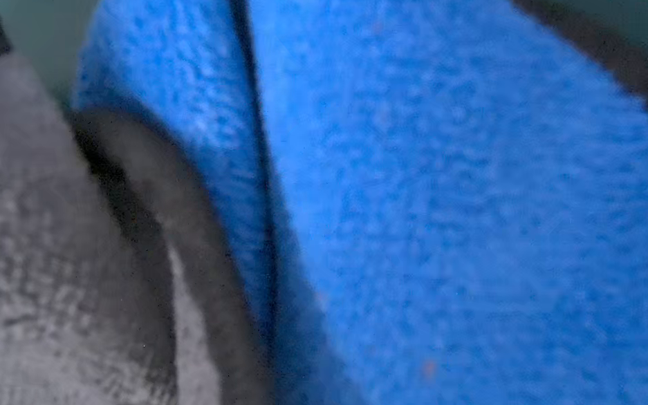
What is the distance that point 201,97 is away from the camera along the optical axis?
0.071 m

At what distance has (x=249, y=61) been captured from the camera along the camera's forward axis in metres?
0.077

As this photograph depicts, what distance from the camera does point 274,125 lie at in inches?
2.84

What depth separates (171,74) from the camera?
71mm

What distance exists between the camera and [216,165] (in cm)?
7.2

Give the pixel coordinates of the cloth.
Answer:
(501, 290)

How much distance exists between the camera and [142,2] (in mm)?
71
